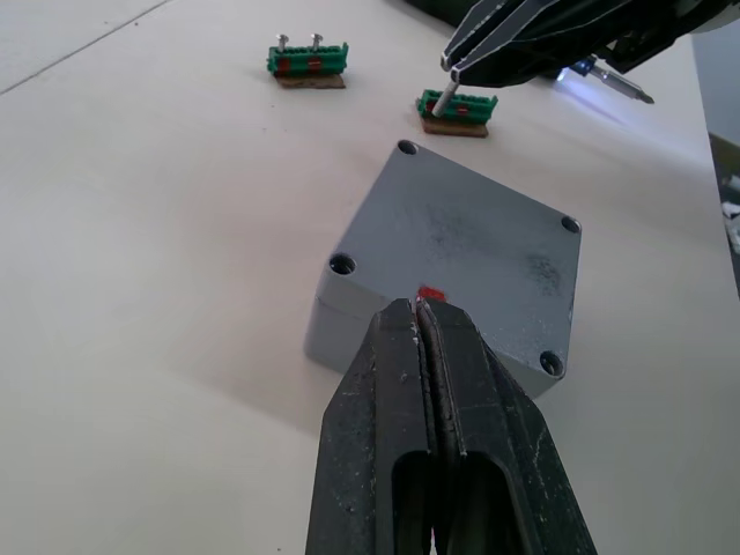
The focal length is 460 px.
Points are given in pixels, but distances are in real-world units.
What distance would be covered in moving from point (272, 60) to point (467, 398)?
225mm

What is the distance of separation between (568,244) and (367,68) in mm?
176

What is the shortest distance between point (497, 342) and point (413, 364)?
0.201 ft

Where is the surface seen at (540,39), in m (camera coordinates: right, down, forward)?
(0.046, -0.064, 0.124)

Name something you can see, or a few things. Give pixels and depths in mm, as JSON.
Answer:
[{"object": "lid", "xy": [474, 248], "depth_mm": 138}, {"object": "green holder", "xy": [459, 112], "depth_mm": 246}]

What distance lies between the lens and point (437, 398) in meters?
0.063

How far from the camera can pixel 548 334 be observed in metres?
0.127

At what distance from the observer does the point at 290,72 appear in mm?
241

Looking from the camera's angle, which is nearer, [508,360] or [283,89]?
[508,360]

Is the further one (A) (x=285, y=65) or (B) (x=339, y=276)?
(A) (x=285, y=65)

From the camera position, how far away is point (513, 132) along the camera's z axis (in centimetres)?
26.9

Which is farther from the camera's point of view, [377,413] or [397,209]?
[397,209]

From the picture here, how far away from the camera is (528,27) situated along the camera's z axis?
0.400ft

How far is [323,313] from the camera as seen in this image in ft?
0.438

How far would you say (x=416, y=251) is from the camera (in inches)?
5.17

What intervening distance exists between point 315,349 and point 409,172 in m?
0.065

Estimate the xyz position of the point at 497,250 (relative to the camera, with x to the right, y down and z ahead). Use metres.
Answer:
(0.039, -0.008, 0.140)

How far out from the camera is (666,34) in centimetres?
13.9
